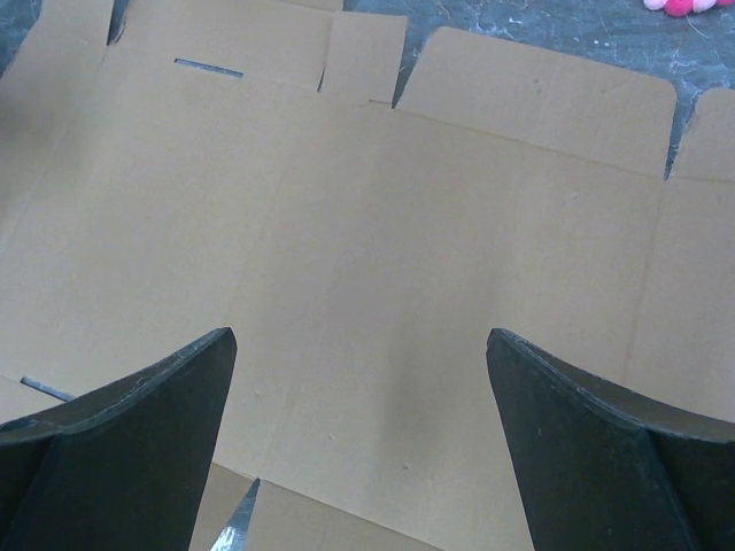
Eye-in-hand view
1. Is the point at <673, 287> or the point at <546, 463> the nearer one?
point at <546, 463>
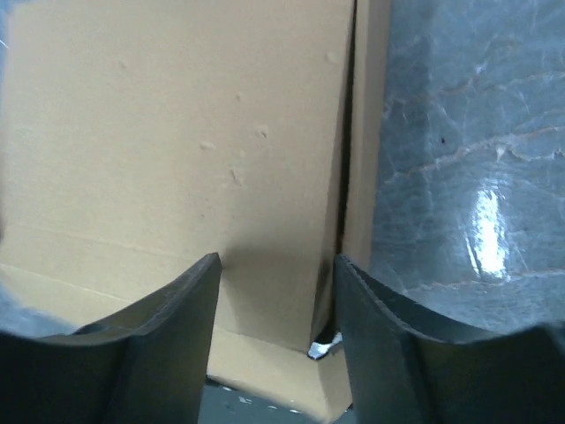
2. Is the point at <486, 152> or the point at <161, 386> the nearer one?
point at <161, 386>
